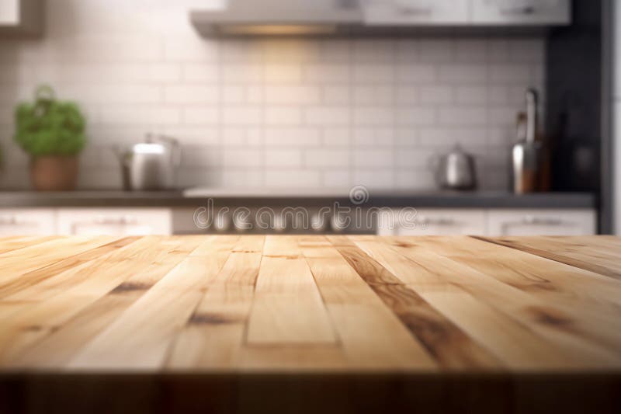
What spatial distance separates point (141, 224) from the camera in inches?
81.2

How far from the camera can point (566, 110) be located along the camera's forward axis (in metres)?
2.49

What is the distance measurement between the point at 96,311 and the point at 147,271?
0.64 ft

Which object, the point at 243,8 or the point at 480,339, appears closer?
the point at 480,339

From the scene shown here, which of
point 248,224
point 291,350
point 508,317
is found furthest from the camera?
point 248,224

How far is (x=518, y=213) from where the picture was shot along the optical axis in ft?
6.82

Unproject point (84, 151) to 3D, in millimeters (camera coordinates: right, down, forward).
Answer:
(-1173, -290, 2680)

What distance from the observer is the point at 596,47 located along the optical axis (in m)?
2.22

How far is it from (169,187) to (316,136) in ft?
2.58

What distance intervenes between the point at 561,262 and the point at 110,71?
254cm

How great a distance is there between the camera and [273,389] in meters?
0.28

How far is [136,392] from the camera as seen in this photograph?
0.92 feet

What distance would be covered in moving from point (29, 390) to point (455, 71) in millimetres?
2686

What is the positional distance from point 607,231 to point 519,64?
104 centimetres

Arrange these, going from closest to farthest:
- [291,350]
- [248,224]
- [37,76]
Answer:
[291,350]
[248,224]
[37,76]

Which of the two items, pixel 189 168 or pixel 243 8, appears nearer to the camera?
pixel 243 8

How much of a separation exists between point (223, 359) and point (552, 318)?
0.83ft

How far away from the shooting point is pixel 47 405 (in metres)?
0.28

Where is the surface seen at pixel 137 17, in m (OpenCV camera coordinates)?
(-0.89, -0.97, 2.66)

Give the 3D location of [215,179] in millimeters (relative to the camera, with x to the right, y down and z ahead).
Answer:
(-495, -141, 2691)

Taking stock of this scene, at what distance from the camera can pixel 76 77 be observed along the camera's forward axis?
2.67 m

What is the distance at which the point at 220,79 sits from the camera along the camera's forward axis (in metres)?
2.68

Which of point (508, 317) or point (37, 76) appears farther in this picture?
point (37, 76)
